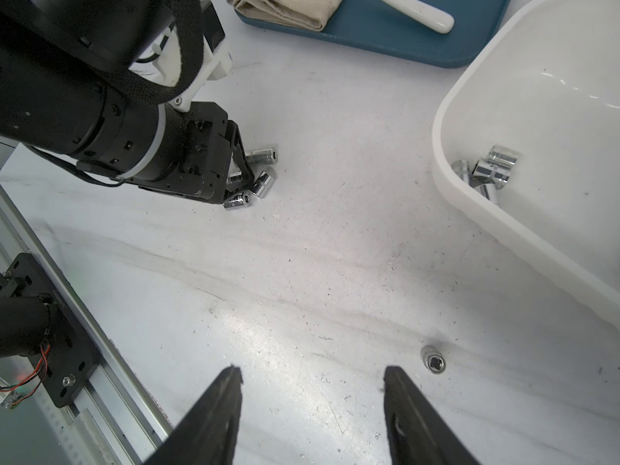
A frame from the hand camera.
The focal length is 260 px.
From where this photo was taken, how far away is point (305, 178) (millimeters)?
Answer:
279 millimetres
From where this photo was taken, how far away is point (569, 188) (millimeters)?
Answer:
212 millimetres
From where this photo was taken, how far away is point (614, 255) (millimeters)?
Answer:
197 millimetres
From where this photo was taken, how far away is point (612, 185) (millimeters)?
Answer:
205 millimetres
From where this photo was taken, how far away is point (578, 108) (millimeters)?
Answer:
221 millimetres
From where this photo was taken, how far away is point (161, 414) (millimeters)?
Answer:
275 millimetres
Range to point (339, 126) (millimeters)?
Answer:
280 millimetres
